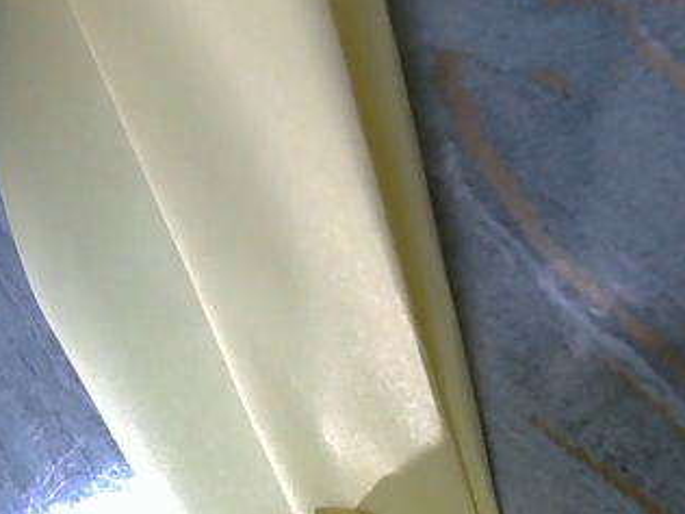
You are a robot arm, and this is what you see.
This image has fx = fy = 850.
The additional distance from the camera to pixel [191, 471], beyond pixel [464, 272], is 5 cm.
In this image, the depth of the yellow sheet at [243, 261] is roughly 9 cm.
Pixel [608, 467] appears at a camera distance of 6 cm.
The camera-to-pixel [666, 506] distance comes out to 6 cm.
